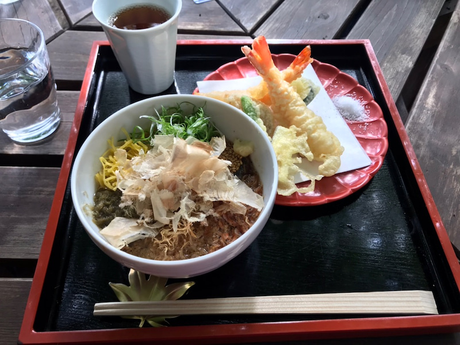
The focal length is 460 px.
Longest side of the wooden chopstick at pixel <284, 304> — how long?
around 21.4 centimeters
Is it the red scalloped plate at pixel <361, 130> or the wooden chopstick at pixel <284, 304> that's farther from the camera?
the red scalloped plate
